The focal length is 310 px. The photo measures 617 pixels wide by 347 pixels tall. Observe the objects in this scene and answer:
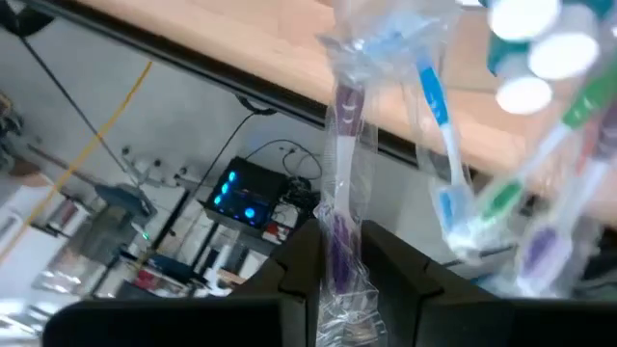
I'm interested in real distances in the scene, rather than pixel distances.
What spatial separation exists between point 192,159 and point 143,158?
2.623ft

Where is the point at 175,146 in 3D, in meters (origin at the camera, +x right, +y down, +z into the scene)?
(-1.155, -0.261, 2.663)

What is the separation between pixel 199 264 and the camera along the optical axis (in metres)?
2.83

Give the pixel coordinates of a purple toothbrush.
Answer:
[343,231]

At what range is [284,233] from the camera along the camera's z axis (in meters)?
2.59

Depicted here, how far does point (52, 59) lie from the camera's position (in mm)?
2202

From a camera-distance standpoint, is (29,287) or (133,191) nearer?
(133,191)

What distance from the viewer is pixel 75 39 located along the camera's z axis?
1887 millimetres

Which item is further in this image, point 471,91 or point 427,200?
point 427,200

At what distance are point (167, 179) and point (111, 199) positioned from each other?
59.0 centimetres

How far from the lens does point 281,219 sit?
263.3cm

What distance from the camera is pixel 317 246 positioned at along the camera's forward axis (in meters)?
0.08

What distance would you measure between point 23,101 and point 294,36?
4028 mm

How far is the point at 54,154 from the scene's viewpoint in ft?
13.72

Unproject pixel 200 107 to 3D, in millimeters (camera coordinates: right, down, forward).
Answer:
(-725, -451, 2036)

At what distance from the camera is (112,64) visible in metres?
1.98

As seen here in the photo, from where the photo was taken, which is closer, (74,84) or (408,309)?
(408,309)

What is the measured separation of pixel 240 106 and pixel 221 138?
494 millimetres
